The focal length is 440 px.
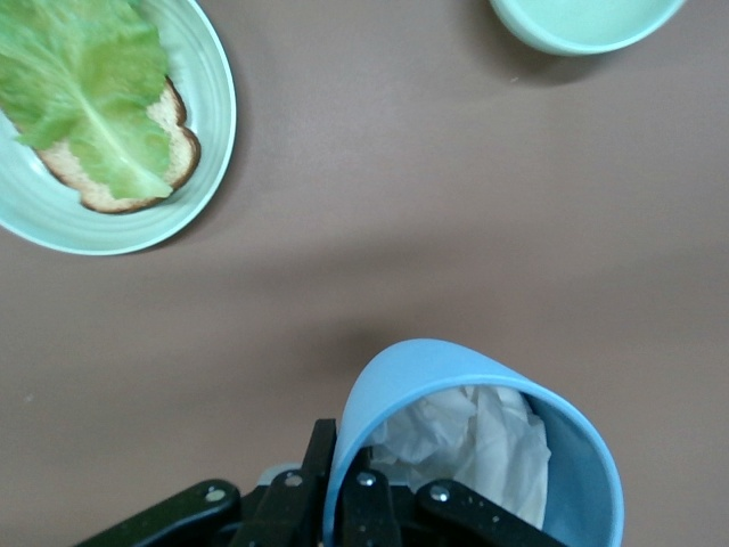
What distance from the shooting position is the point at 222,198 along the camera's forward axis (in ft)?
1.073

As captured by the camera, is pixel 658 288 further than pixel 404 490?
Yes

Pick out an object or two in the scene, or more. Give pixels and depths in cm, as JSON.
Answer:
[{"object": "cup", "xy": [439, 362], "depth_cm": 14.4}]

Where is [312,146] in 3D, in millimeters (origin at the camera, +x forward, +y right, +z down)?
(323, -41, -97)

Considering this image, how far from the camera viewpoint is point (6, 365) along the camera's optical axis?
343 millimetres

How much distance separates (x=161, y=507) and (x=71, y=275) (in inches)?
11.50

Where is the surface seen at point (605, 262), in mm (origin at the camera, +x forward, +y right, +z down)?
(353, 191, -13)

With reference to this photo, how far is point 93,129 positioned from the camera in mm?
273

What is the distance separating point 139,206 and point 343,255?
149 millimetres

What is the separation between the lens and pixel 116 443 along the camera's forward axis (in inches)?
14.21

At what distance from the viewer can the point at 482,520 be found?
3.90 inches

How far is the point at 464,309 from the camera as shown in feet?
1.163

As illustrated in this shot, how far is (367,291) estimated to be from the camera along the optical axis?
347 millimetres

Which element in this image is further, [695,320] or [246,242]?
[695,320]

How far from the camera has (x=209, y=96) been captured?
30.3 centimetres

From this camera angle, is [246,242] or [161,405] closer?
[246,242]

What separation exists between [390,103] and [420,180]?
0.060 metres

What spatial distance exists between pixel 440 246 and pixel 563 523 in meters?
0.229
